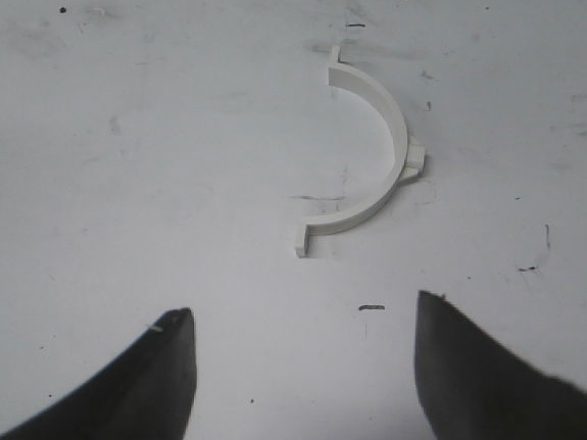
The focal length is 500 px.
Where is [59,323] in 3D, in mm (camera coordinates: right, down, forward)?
(-143, 63, 314)

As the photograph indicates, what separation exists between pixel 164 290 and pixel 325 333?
10.3cm

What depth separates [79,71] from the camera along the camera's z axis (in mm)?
379

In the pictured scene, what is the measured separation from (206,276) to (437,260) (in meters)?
0.144

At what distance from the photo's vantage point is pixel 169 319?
0.108 metres

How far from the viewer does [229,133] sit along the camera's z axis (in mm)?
354

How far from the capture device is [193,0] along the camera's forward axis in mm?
399

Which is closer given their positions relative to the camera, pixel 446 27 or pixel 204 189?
pixel 204 189

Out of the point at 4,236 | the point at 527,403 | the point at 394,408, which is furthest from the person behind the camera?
the point at 4,236

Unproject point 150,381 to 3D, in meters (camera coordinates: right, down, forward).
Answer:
(-0.024, 0.028, 0.088)

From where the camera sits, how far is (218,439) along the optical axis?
0.285 metres

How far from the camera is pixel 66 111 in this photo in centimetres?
36.8

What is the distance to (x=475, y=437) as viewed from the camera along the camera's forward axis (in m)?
0.086

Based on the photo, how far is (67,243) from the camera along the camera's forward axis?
332mm

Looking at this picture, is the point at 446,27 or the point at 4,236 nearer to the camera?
the point at 4,236

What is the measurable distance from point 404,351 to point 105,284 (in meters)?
0.188

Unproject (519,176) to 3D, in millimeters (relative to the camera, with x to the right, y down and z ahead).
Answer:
(147, -29, 328)

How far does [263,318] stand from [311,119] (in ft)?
0.466

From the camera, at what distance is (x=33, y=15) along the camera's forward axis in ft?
1.322

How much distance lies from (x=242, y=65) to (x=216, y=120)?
0.050 m

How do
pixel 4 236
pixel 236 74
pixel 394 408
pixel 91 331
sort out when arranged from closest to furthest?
pixel 394 408
pixel 91 331
pixel 4 236
pixel 236 74

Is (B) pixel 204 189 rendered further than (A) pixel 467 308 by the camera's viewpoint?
Yes

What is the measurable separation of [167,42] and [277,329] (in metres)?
0.234
